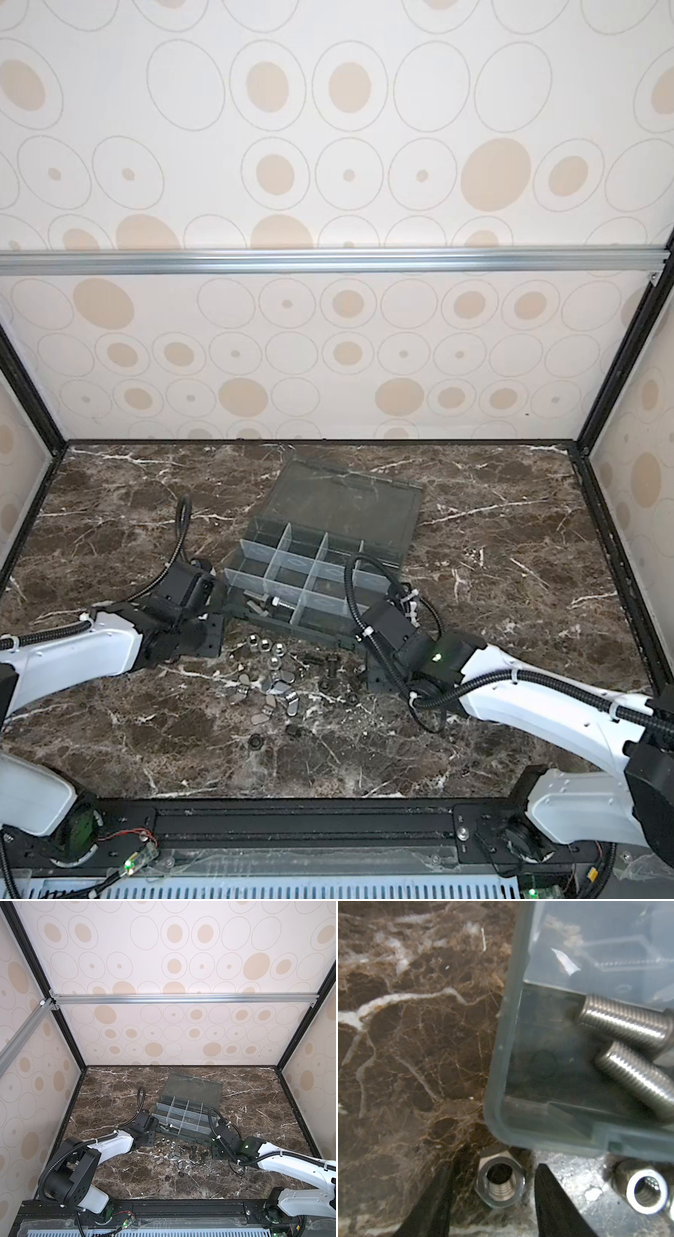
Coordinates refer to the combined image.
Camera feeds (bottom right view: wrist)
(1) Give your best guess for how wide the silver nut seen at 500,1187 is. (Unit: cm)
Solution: 2.6 centimetres
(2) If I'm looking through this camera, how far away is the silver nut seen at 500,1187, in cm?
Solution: 10.1 centimetres
